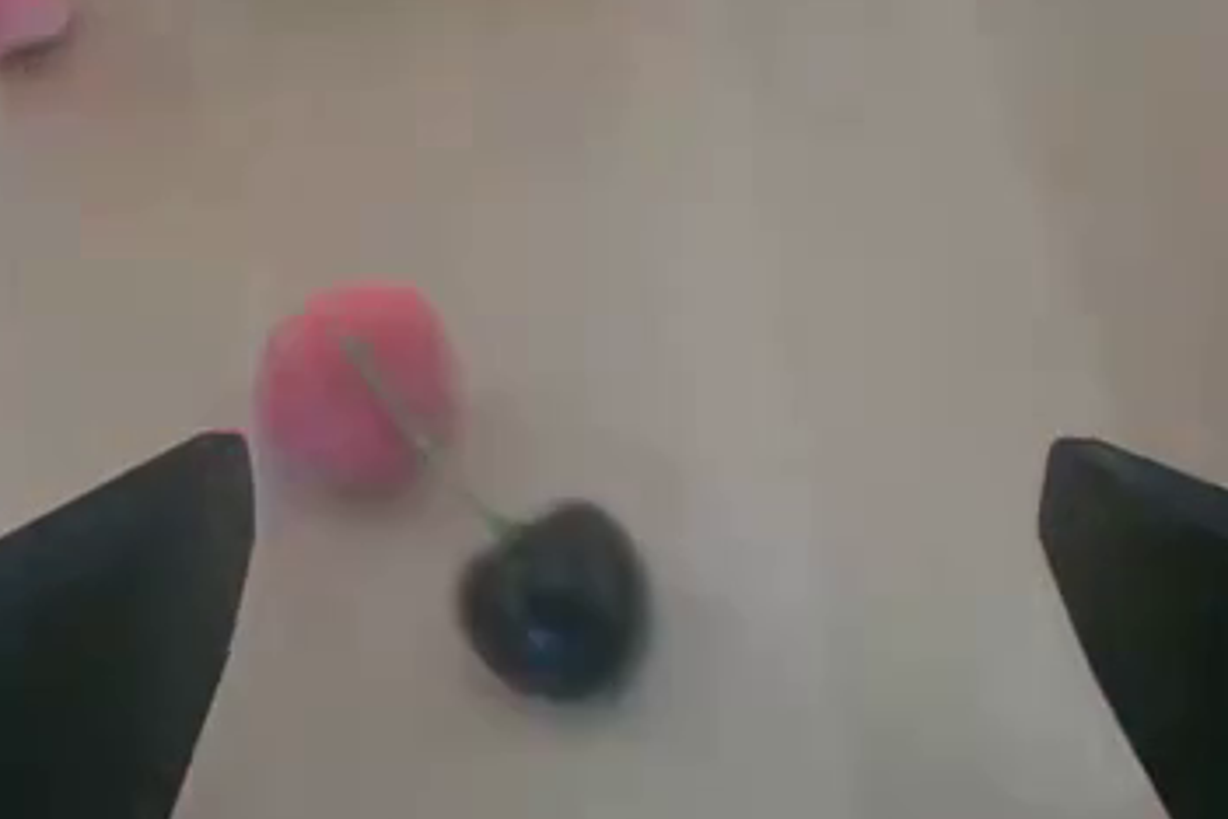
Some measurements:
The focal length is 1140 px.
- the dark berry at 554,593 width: 2.5 cm
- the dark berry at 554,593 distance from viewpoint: 14.6 cm
